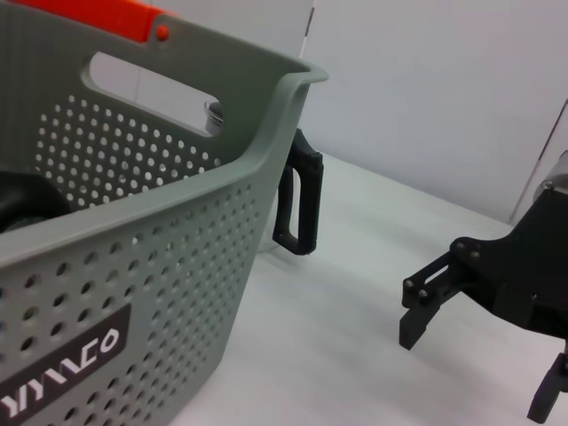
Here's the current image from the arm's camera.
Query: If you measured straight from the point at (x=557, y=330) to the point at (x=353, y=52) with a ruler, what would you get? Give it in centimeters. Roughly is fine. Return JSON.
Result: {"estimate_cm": 61}
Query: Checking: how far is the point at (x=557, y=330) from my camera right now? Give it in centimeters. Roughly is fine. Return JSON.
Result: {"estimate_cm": 30}
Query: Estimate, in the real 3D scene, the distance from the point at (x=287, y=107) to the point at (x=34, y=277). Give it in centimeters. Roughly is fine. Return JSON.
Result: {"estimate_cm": 13}
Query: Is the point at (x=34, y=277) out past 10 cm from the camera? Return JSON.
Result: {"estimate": true}
